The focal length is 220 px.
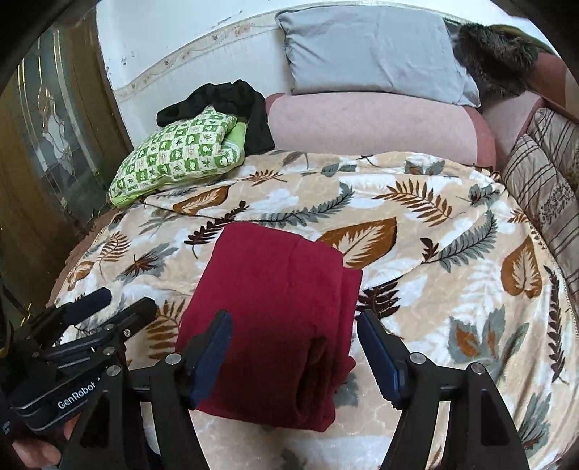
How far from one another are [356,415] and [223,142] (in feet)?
2.323

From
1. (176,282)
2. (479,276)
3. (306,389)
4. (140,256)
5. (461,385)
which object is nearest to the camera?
(461,385)

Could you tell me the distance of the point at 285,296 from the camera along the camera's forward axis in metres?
0.246

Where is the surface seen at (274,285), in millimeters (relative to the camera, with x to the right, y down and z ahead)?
(-20, 34, 257)

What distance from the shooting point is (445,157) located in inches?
18.01

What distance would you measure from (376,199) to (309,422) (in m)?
0.416

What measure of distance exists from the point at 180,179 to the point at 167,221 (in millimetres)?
145

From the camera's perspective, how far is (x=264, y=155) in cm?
60.5

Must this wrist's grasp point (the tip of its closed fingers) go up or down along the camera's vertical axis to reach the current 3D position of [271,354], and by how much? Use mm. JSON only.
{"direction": "down", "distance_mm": 50}

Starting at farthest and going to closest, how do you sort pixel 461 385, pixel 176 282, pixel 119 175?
1. pixel 119 175
2. pixel 176 282
3. pixel 461 385

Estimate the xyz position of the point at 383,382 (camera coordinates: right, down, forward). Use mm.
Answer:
(38, 52, 76)

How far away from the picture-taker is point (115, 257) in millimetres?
427

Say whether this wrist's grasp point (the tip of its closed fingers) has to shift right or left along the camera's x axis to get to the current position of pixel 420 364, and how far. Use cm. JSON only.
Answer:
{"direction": "right", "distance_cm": 4.9}

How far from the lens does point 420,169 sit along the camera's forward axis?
1.595 ft

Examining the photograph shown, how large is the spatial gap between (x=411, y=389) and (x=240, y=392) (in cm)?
15.7

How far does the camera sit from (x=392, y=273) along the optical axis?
0.302 m

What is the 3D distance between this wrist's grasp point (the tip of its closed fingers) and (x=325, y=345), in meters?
0.078

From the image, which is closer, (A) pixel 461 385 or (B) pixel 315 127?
(A) pixel 461 385

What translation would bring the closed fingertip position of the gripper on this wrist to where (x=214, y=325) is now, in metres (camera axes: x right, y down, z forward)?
(-0.040, -0.002, -0.027)

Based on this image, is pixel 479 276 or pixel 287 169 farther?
pixel 287 169

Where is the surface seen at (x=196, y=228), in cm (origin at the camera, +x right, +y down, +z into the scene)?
(-21.1, -6.2, 46.1)

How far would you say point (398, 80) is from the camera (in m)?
0.456

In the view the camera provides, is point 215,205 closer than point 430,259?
No

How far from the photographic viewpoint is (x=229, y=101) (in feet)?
1.858

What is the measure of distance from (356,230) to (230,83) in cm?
63.9

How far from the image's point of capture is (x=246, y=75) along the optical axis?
26.29 inches

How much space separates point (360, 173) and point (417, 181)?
133 mm
